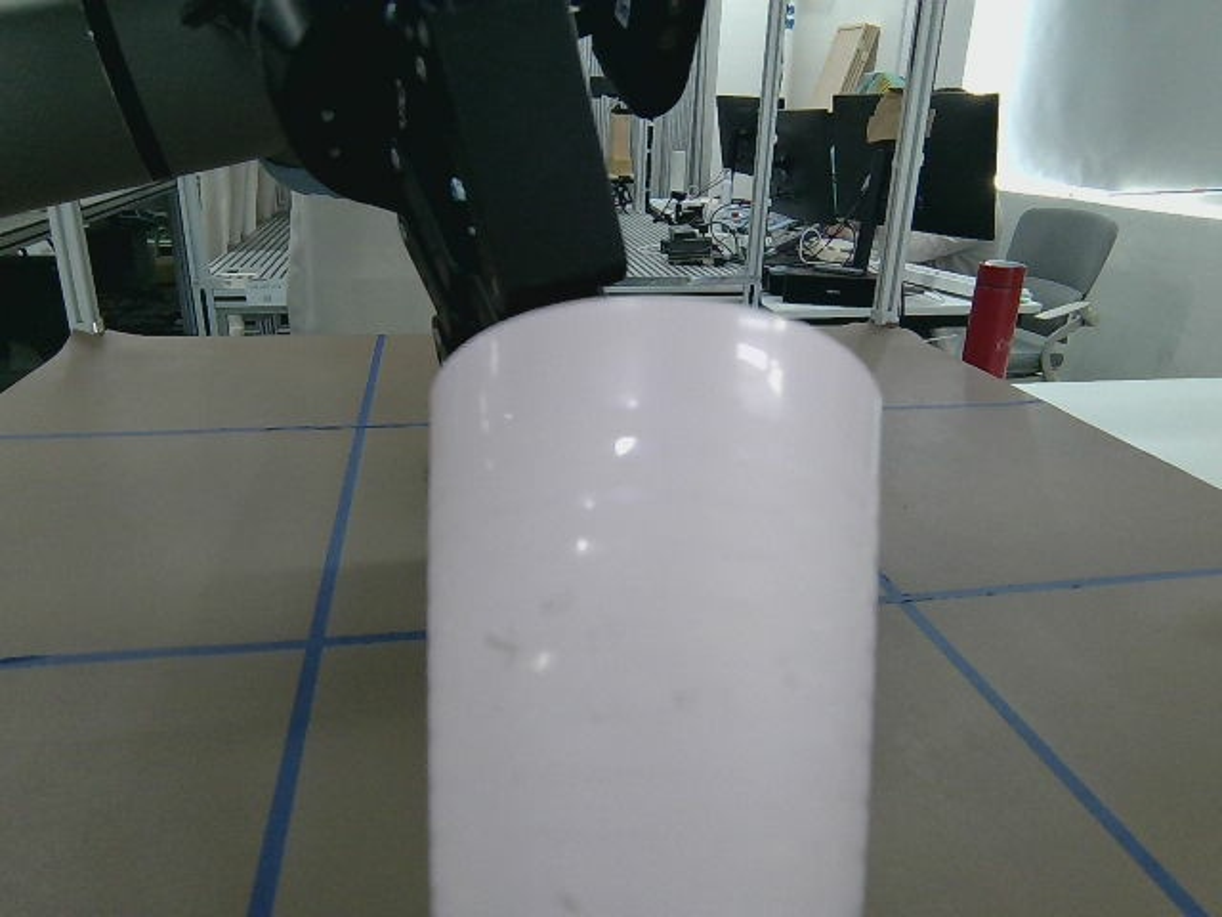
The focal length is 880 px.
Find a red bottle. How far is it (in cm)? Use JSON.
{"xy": [988, 316], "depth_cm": 127.5}
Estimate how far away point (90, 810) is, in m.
0.42
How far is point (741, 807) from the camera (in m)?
0.13
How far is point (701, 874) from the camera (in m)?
0.13
